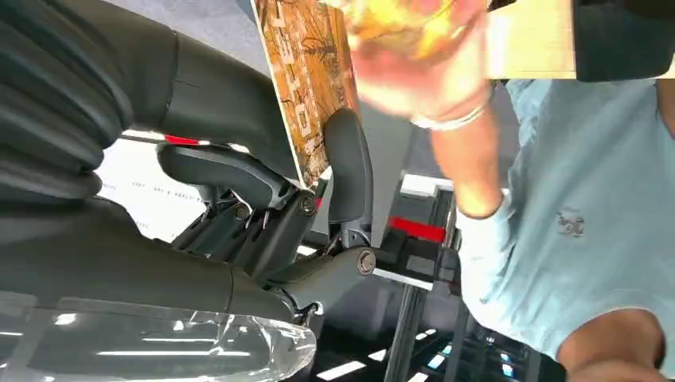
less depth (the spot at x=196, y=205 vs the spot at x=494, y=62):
The spot at x=494, y=62
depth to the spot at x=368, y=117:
1091 mm
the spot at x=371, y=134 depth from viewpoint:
1069 mm
